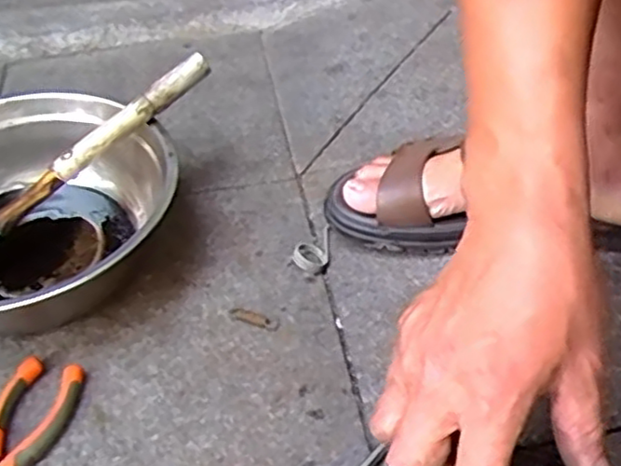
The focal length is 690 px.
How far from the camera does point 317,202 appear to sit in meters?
0.61

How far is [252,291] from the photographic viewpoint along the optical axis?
543 mm

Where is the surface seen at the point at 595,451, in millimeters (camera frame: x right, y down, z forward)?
(126, 97, 311)

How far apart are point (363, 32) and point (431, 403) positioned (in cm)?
58.3

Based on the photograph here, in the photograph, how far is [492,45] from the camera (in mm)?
316

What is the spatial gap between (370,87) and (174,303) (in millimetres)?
325

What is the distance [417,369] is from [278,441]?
6.77 inches

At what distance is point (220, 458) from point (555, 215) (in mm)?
266

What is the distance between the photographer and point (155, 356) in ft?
1.64

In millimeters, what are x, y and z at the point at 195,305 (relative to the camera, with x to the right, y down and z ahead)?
(-89, 56, 530)

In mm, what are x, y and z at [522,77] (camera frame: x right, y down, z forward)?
(94, -69, 309)

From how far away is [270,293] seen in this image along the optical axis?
0.54 metres

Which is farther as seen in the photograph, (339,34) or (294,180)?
(339,34)

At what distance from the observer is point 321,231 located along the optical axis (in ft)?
1.92

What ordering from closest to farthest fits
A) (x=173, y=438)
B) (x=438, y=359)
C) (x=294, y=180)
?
(x=438, y=359)
(x=173, y=438)
(x=294, y=180)

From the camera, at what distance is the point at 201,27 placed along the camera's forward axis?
0.81 m

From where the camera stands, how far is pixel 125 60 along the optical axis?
78.2 cm

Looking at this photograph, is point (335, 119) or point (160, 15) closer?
point (335, 119)

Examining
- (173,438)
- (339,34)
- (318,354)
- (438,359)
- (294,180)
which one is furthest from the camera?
(339,34)

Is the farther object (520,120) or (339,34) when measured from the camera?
(339,34)

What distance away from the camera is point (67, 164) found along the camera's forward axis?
1.794ft

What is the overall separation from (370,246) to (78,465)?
268 millimetres

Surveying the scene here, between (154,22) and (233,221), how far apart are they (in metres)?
0.34
